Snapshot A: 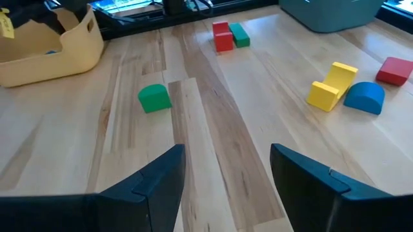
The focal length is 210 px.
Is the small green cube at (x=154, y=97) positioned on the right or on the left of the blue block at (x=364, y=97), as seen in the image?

Left.

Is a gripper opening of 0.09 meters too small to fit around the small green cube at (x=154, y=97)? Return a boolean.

False

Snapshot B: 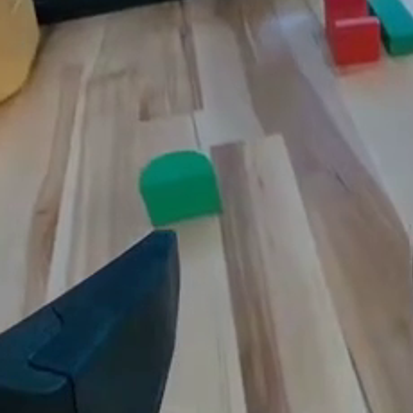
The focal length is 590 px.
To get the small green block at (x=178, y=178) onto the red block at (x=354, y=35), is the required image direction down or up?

Up.

